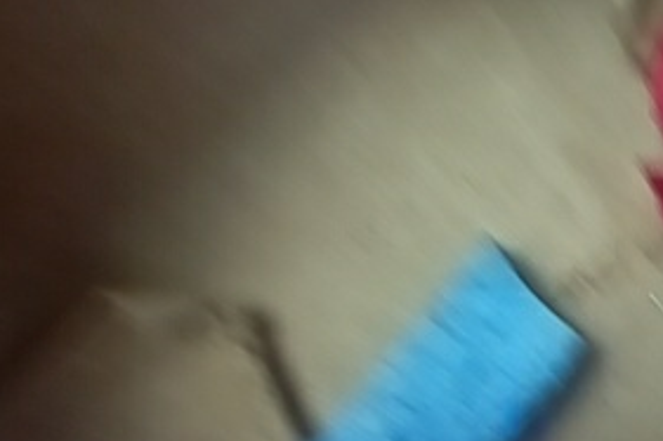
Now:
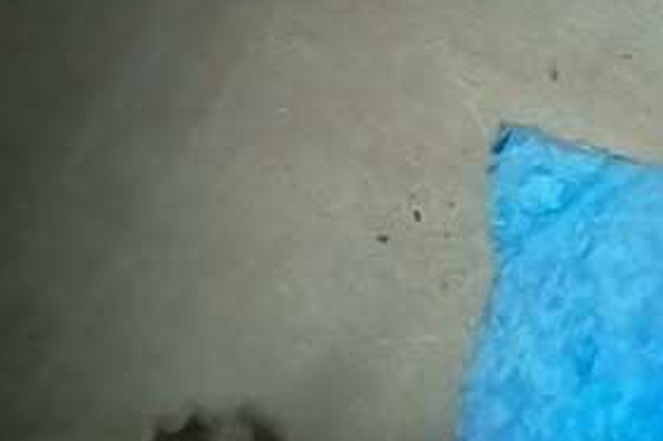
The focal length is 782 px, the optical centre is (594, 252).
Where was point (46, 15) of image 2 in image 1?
[226, 77]
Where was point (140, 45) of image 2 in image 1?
[269, 105]
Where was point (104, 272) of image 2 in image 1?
[220, 215]
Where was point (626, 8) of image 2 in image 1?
[521, 160]
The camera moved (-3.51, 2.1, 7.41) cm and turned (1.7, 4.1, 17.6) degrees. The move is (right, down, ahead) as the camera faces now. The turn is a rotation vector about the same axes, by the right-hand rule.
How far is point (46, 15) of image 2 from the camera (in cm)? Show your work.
In image 1: (226, 77)
Lens distortion: too large to triangulate
Depth by eye: about 8.2 cm
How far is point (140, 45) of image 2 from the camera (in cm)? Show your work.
In image 1: (269, 105)
Lens distortion: too large to triangulate
Depth by eye: about 8.6 cm
